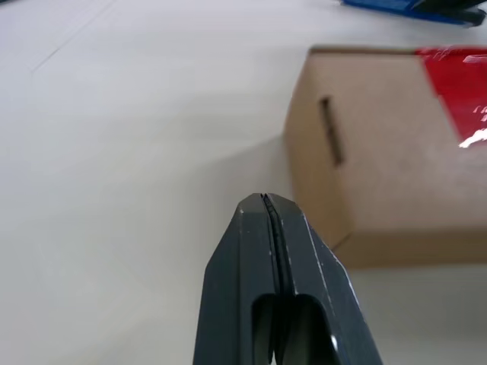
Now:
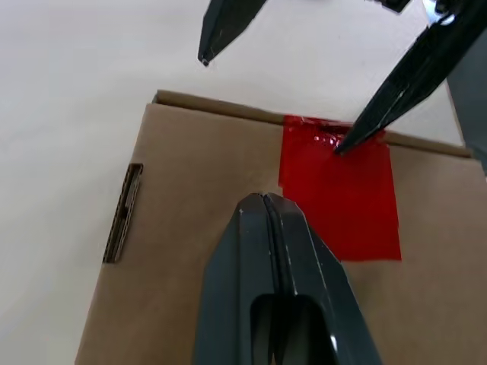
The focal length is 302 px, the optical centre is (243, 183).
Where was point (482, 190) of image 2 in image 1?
out of view
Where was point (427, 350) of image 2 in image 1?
out of view
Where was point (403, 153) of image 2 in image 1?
out of view
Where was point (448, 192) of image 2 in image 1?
out of view
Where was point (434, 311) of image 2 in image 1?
out of view
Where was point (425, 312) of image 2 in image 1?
out of view
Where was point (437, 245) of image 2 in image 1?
out of view
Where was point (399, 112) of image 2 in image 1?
out of view
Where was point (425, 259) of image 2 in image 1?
out of view
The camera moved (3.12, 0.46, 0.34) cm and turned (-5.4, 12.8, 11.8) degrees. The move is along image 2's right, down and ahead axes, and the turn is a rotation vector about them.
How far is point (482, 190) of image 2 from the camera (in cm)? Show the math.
Same point in image 1: out of view, so can't triangulate
Estimated depth ≈ 12.1 cm
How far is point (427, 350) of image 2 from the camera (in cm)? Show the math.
Same point in image 1: out of view, so can't triangulate
Estimated depth ≈ 9.5 cm
